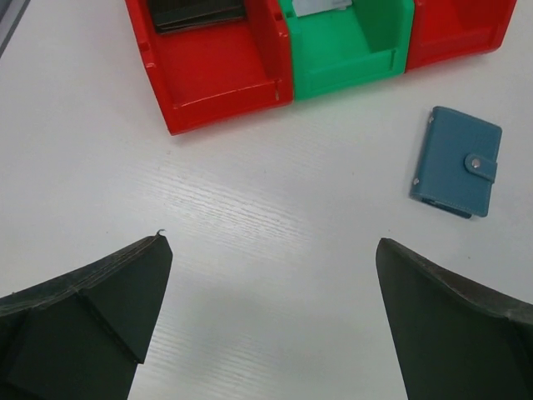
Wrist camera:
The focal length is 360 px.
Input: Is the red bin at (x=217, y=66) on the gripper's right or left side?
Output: From what I can see, left.
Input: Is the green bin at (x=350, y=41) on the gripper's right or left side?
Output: From what I can see, right.
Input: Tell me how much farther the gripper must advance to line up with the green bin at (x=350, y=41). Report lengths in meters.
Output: That'd be 0.303 m.
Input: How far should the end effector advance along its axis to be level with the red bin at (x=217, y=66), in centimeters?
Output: Around 25.5 cm forward.
